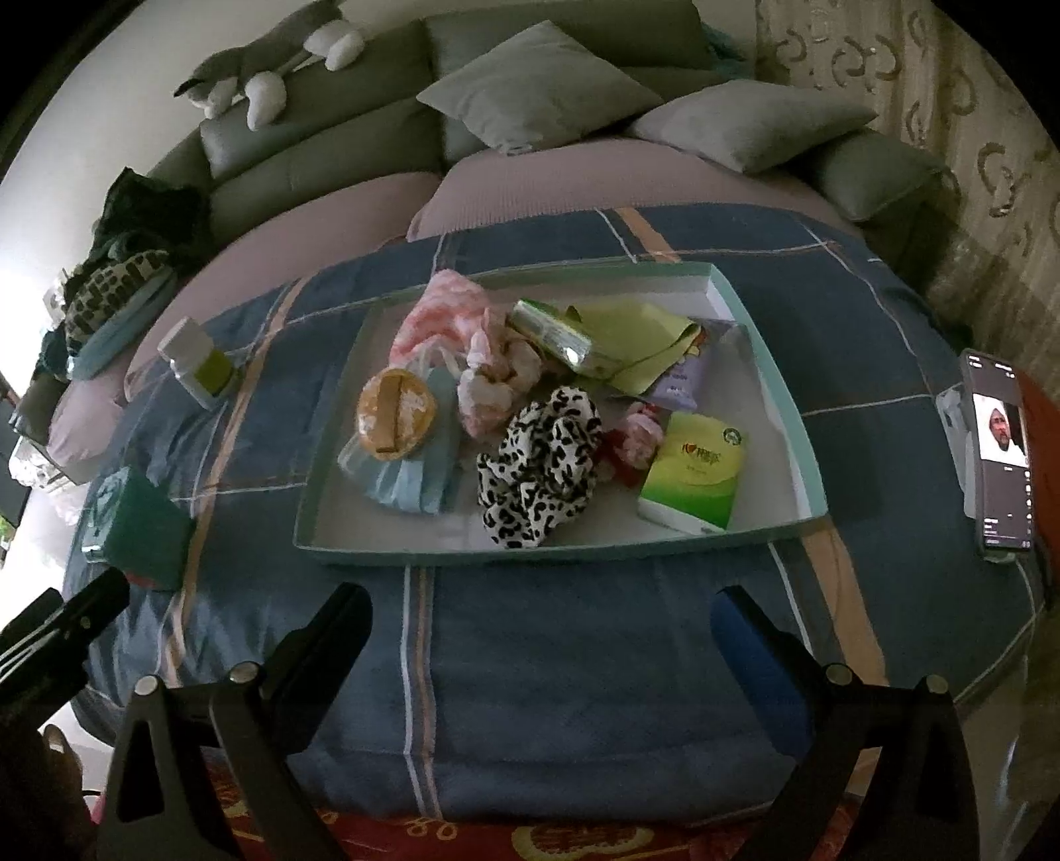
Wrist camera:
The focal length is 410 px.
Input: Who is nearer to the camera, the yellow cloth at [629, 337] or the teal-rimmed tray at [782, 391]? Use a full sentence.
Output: The yellow cloth at [629, 337] and the teal-rimmed tray at [782, 391] differ in depth, and the closer of them is the teal-rimmed tray.
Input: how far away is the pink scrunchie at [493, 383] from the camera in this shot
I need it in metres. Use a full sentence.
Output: The range from the camera to the pink scrunchie at [493, 383] is 0.222 metres.
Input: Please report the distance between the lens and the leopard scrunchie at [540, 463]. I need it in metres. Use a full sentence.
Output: From where the picture was taken, the leopard scrunchie at [540, 463] is about 0.202 metres away.
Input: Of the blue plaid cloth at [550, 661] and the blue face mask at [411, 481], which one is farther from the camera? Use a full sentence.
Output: Of the pair the blue face mask at [411, 481] and the blue plaid cloth at [550, 661], the one farther out is the blue face mask.
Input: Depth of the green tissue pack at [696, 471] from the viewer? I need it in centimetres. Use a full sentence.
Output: In this image, the depth of the green tissue pack at [696, 471] is roughly 19.8 centimetres.
